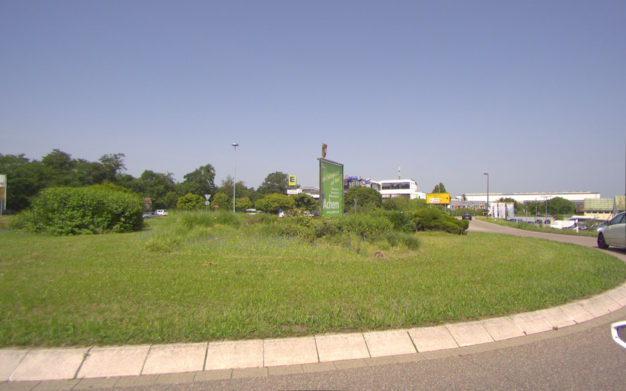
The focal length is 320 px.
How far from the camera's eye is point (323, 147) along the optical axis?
14.7 meters

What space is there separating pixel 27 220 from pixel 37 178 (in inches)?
2996

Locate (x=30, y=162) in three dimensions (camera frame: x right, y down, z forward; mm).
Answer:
(-61271, -7288, 69137)

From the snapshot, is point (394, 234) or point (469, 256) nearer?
point (469, 256)

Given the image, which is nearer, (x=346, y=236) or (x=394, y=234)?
(x=346, y=236)

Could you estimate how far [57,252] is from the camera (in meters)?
6.92

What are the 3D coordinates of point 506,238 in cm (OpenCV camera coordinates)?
(748, 155, 1258)

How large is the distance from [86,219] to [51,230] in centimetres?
107

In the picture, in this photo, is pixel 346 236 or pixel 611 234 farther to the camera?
pixel 611 234

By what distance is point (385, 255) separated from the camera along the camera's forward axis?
7.54 meters

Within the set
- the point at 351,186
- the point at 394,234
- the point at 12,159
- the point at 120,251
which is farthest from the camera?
the point at 12,159

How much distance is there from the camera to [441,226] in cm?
1615

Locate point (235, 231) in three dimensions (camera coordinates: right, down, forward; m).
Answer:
(-2.28, 0.91, 9.10)

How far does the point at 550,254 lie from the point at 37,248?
42.1ft

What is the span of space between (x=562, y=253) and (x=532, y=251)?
0.71 metres

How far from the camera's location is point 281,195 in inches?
1923

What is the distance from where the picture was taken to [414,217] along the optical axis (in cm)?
1669

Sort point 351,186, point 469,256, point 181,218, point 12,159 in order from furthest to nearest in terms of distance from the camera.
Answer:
point 12,159 → point 351,186 → point 181,218 → point 469,256

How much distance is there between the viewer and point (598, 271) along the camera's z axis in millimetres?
6367

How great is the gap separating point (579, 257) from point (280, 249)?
25.0 feet

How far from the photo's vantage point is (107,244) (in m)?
7.65

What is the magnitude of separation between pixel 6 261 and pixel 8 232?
6.72 metres

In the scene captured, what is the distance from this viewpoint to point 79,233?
10.2m
